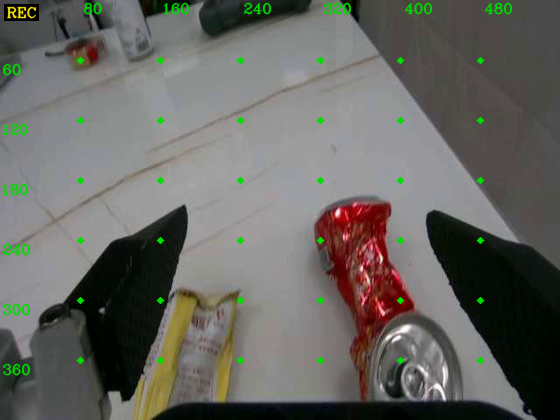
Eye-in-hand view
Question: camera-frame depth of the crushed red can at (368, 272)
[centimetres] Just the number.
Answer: 19.0

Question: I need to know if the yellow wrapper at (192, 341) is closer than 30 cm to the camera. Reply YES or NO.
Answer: YES

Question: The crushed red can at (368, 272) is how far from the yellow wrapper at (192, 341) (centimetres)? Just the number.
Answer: 12.5

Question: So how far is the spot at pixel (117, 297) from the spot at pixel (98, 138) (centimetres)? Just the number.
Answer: 42.1

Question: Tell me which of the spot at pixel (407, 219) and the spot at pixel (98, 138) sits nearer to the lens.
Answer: spot at pixel (407, 219)

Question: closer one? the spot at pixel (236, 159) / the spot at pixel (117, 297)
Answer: spot at pixel (117, 297)

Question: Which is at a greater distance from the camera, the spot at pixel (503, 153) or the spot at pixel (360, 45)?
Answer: spot at pixel (503, 153)

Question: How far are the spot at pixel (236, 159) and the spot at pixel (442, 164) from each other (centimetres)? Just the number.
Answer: 22.0

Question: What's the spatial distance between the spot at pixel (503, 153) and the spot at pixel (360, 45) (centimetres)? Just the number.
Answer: 72.8

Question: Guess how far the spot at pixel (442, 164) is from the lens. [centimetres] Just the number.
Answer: 27.9

